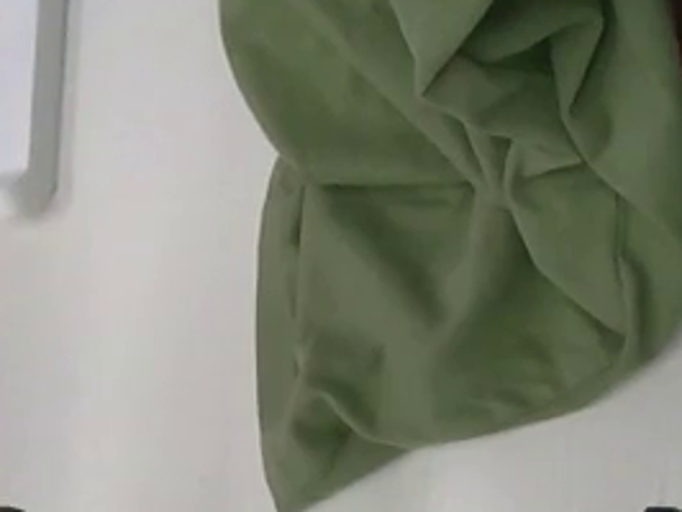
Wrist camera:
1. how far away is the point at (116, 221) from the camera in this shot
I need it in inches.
19 in
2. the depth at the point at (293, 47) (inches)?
15 in
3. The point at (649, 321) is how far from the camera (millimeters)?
318 mm
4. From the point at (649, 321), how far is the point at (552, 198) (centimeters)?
5 cm
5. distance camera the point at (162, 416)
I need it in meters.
0.44 m
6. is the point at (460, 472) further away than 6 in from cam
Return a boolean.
True
